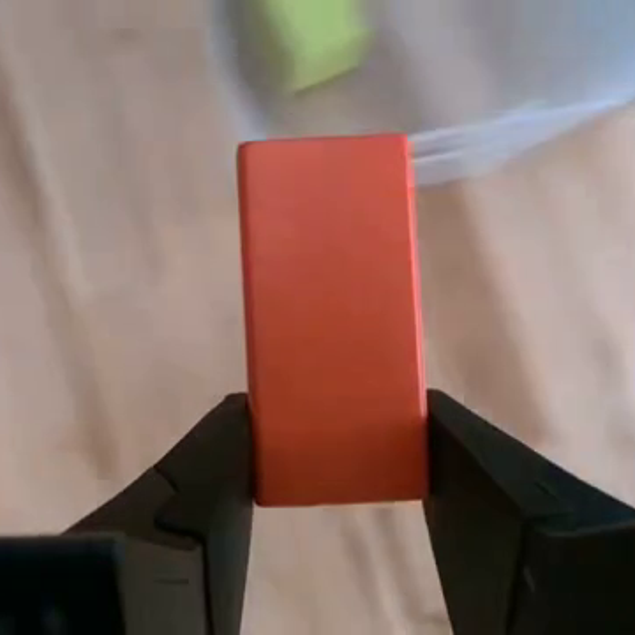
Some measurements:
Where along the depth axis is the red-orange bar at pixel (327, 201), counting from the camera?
about 9.6 centimeters

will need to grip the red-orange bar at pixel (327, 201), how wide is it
about 2.8 centimeters

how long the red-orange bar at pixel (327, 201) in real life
about 6.1 centimeters

